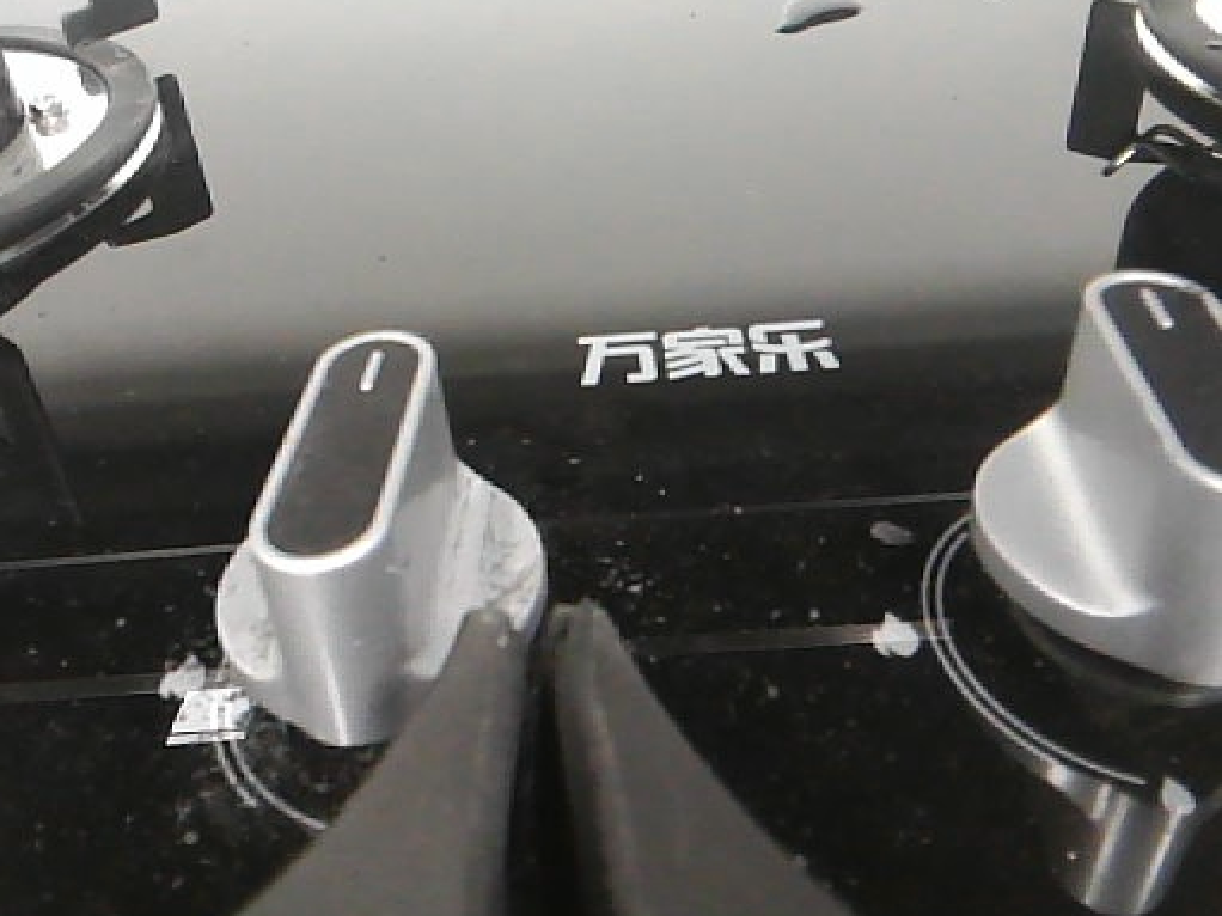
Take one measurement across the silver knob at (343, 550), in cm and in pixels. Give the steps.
True span ≈ 4.0 cm
Endpoints: (216, 622), (477, 476)
Apparent span = √((477 - 216)² + (622 - 476)²) = 299 px
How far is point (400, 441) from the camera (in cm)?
14.7
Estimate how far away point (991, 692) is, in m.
0.156
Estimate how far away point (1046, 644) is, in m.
0.161
